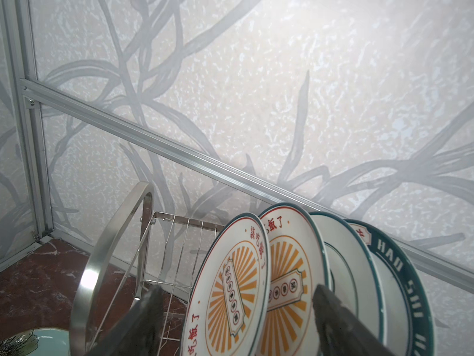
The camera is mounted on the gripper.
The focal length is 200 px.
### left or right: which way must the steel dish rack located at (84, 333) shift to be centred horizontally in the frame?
right

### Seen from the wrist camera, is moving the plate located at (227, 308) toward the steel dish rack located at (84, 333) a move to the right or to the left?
left

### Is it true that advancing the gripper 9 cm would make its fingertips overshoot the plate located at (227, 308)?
Yes.

